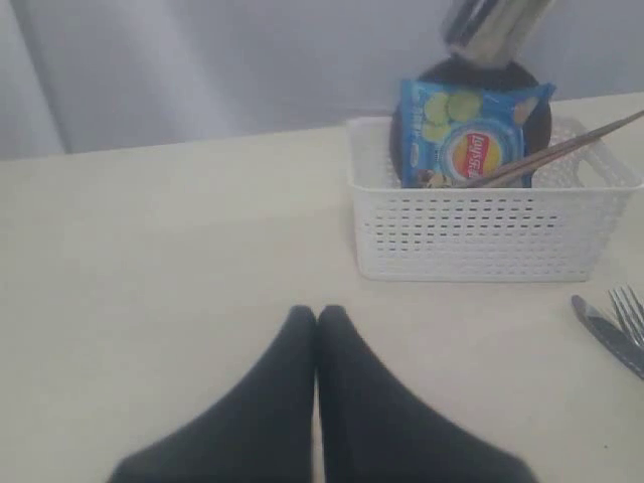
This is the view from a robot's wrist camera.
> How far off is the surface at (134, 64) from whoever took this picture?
The distance from the camera to the surface at (134, 64) is 25.0 in.
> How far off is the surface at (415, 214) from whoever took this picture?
The distance from the camera to the surface at (415, 214) is 14.7 in.
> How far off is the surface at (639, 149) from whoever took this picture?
The distance from the camera to the surface at (639, 149) is 24.6 in.
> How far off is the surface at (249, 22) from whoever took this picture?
The distance from the camera to the surface at (249, 22) is 25.1 in.
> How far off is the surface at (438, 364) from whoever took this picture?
The distance from the camera to the surface at (438, 364) is 13.5 in.
